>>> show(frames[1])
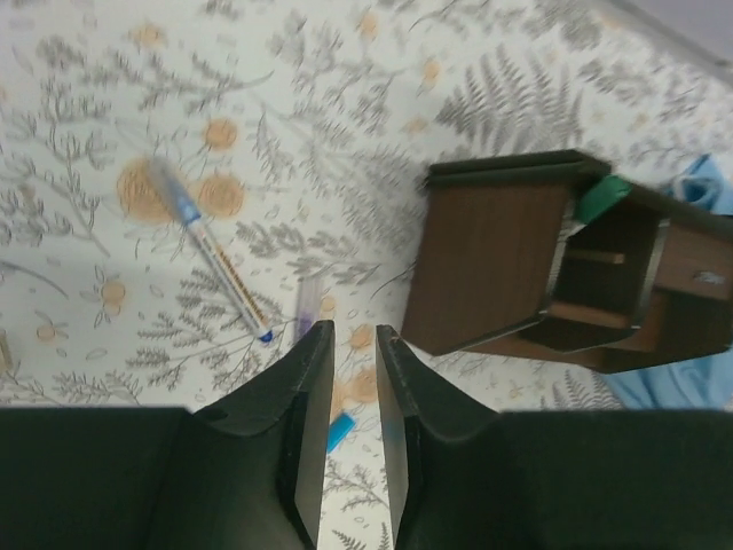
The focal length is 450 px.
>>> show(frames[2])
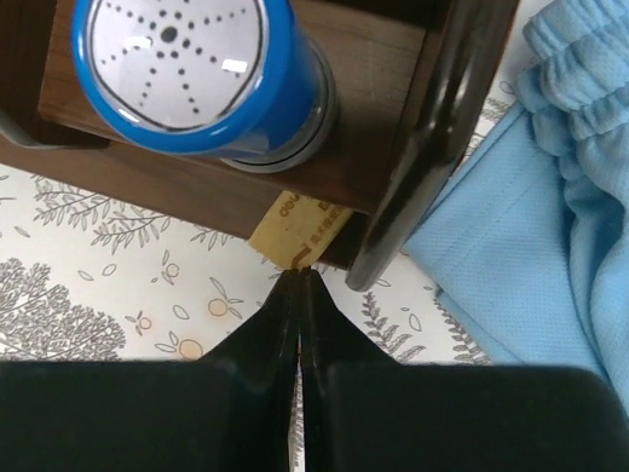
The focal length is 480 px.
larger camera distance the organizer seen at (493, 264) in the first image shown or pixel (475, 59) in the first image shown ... Pixel (475, 59) in the first image shown.
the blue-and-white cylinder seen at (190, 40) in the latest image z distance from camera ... 55 millimeters.
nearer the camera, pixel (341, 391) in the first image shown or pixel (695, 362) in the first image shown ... Pixel (341, 391) in the first image shown.
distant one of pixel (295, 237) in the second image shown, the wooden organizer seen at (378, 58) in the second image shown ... Pixel (295, 237) in the second image shown.
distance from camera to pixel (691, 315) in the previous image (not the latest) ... 326 millimeters.
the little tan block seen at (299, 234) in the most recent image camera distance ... 149 millimeters.
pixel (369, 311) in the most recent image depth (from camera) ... 208 millimeters.
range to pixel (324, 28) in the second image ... 110 millimeters.
